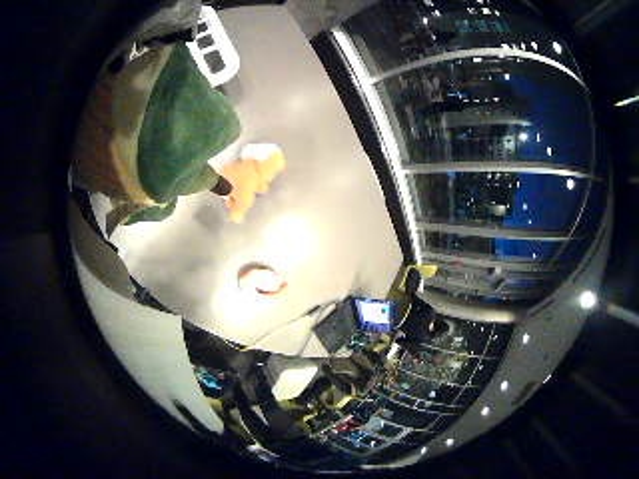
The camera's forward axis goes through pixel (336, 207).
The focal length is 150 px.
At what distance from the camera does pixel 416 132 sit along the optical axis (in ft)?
6.163

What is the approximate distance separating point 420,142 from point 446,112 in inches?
23.30

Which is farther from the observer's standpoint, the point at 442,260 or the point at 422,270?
the point at 442,260

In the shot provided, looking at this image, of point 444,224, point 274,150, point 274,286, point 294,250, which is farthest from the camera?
point 444,224

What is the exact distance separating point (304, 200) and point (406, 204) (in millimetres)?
2099

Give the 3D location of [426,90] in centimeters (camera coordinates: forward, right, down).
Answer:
(138.7, 108.0, -133.7)

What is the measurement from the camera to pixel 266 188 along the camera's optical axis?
0.362 meters

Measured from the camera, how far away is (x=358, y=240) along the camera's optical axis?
72.1cm

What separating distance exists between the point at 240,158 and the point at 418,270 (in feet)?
8.502

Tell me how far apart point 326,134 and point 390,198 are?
211.7 cm

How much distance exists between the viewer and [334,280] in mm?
615

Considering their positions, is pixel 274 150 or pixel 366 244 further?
pixel 366 244

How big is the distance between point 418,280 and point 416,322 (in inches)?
34.71

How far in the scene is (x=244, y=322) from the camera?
33.1 cm

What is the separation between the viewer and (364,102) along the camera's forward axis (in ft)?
4.460

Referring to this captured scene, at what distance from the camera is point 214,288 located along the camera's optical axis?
28.7 cm

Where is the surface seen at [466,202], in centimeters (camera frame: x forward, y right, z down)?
(242.5, 259.1, 5.6)

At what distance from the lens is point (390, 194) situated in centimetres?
238.6

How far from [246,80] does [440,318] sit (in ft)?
17.802

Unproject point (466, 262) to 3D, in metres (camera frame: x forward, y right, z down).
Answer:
(2.326, 2.661, 1.302)

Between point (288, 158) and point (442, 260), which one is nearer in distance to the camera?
point (288, 158)

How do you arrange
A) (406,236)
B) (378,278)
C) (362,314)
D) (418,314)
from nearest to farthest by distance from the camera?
(362,314), (378,278), (418,314), (406,236)

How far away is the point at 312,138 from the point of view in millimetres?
503
